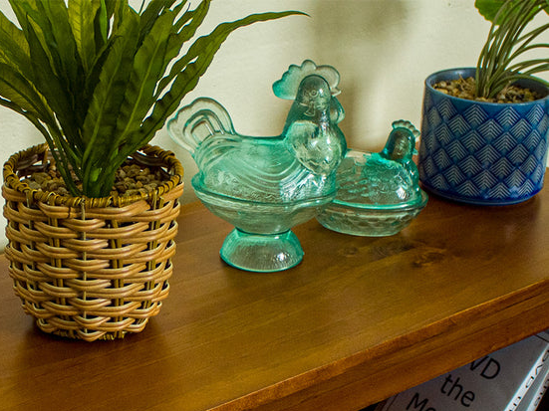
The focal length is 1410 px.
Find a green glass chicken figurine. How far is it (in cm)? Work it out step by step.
Position in the image: (268, 166)
Edges: (228, 262), (310, 61)
Size in pixels = √((310 - 228)² + (262 - 61)²) = 217 px
Physical size ≈ 21.2 cm
Depth = focal length × physical size / size in pixels = 1410 × 21.2 / 217 = 137.8 cm
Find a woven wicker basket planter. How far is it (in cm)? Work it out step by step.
Position in the image: (90, 249)
Edges: (8, 241), (171, 257)
Size in pixels = √((171 - 8)² + (257 - 241)²) = 164 px
Physical size ≈ 14.2 cm
Depth = focal length × physical size / size in pixels = 1410 × 14.2 / 164 = 122.1 cm
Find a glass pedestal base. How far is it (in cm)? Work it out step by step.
Position in the image: (261, 251)
Edges: (220, 250), (303, 252)
Size in pixels = √((303 - 220)² + (252 - 250)²) = 83 px
Physical size ≈ 8.2 cm
Depth = focal length × physical size / size in pixels = 1410 × 8.2 / 83 = 139.3 cm
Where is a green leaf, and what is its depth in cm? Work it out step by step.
Position in the image: (107, 104)
Edges: (91, 194), (131, 17)
Size in pixels = √((131 - 91)² + (194 - 17)²) = 181 px
Physical size ≈ 15.1 cm
Depth = focal length × physical size / size in pixels = 1410 × 15.1 / 181 = 117.6 cm
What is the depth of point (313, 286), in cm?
137.1
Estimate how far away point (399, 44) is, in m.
1.703
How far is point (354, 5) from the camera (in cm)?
162.9
